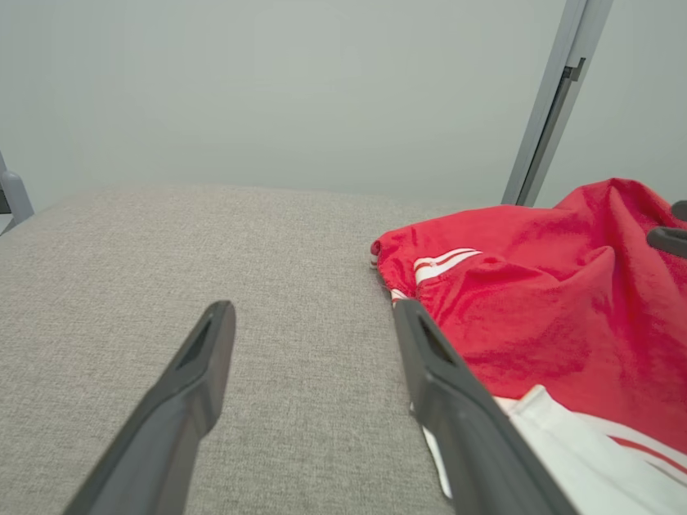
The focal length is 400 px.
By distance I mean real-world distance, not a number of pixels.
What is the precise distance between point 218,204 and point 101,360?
8.67 inches

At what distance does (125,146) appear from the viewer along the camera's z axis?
0.727m

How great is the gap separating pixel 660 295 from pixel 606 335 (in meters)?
0.050

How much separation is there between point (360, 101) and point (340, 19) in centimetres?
12.6

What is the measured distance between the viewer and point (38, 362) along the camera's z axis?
219 mm

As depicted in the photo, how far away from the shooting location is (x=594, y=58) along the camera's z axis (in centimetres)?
64.5

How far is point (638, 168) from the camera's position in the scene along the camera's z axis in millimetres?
737

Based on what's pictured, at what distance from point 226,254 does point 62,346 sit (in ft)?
0.417

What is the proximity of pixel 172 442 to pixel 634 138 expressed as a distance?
866 mm

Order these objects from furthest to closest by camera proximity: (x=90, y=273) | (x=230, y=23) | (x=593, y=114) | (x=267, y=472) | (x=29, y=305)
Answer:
(x=593, y=114) > (x=230, y=23) > (x=90, y=273) > (x=29, y=305) > (x=267, y=472)

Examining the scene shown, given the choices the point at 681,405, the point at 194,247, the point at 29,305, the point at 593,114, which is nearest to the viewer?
the point at 681,405

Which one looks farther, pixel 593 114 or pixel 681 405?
pixel 593 114

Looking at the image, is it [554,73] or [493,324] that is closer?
[493,324]

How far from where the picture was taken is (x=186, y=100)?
0.681m

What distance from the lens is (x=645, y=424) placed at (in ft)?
0.674

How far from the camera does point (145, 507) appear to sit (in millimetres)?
57

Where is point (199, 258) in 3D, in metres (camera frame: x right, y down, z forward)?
(-0.112, 0.001, 0.312)

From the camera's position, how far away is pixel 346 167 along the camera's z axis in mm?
739

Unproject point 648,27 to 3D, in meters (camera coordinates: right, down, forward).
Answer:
(0.466, -0.352, 0.618)

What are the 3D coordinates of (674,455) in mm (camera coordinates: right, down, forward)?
(157, 94, 194)

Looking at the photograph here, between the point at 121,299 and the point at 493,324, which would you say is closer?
the point at 493,324

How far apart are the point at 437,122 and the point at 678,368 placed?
1.818ft

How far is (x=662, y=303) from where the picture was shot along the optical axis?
246 millimetres
